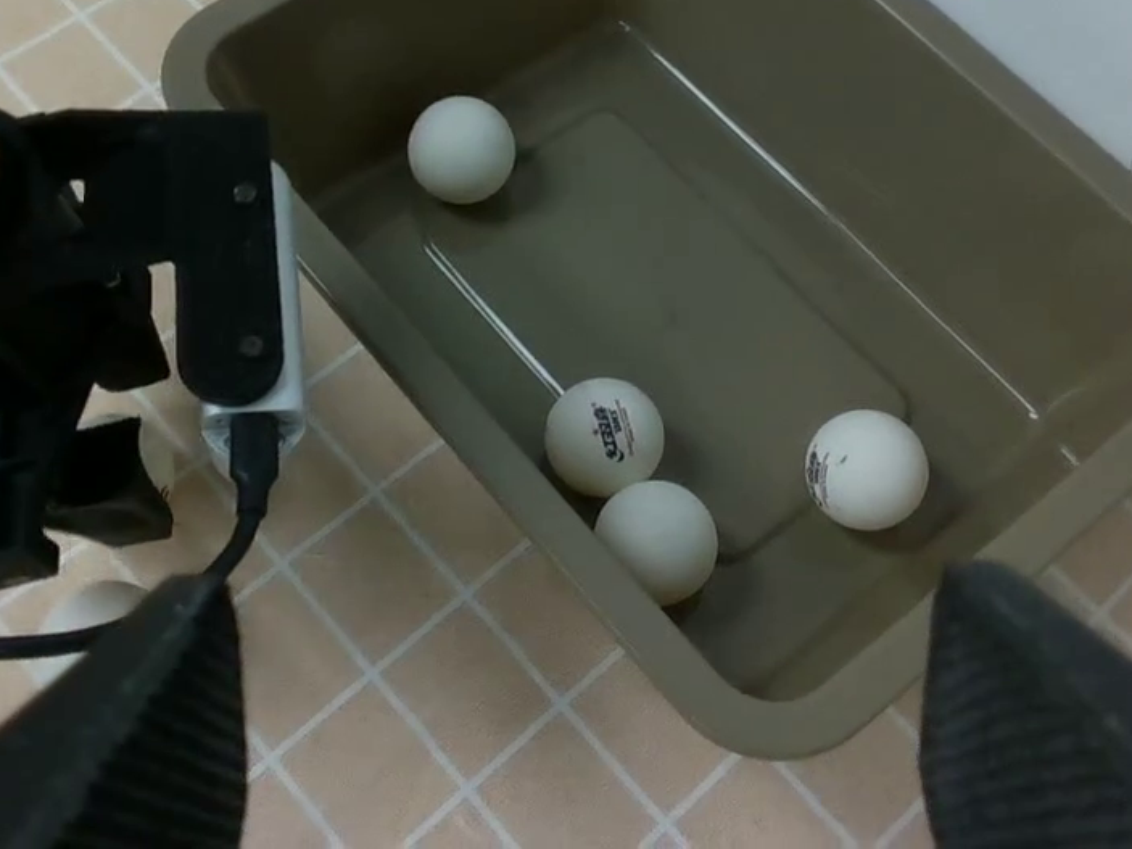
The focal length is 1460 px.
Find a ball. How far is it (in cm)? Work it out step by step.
Position in the image: (606, 427)
Opposite edges: (576, 386), (629, 483)
Span in the image = √((629 - 576)² + (483 - 386)²) = 111 px
Real span ≈ 3.6 cm
Distance from the camera = focal length × real span / span in the image = 1460 × 3.6 / 111 = 47.4 cm
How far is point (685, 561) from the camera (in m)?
0.458
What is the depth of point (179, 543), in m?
0.485
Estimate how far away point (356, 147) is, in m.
0.554
